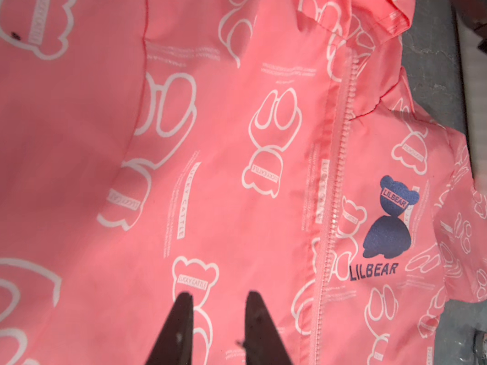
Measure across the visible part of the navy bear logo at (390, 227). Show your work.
Physical size ≈ 6.0 cm
Endpoints: (383, 255), (403, 183)
Size in pixels = √((403 − 383)² + (255 − 183)²) = 75 px
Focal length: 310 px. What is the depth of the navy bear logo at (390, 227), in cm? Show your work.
Depth = focal length × physical size ÷ size in pixels = 310 × 6.0 ÷ 75 = 24.8 cm
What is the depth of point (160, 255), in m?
0.155
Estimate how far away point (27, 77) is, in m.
0.117
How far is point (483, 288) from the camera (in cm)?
41.3
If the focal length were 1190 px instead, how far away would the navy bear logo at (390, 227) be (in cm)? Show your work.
Depth = focal length × physical size ÷ size in pixels = 1190 × 6.0 ÷ 75 = 95.2 cm
